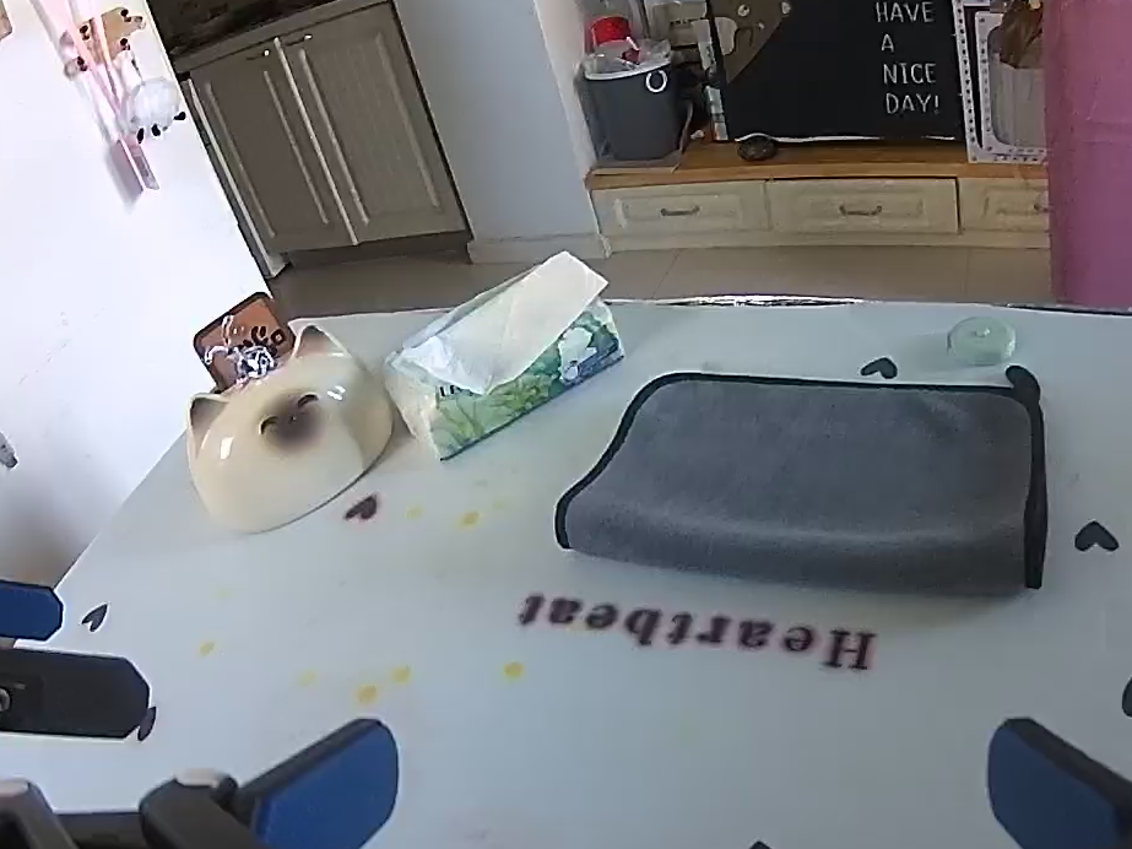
Query: Which sits in front relative to the camera, the tissue pack near <541, 333> or the grey towel near <752, 476>? Tell me briefly.
Result: The grey towel, it seems.
Query: How long is the tissue pack near <541, 333> at its longest point in inches? Tell me briefly.
Result: 6.9 inches or so.
Query: The cat-shaped ceramic bowl near <282, 443> is how far from the camera in inches? Tell me briefly.
Result: About 25.2 inches from the camera.
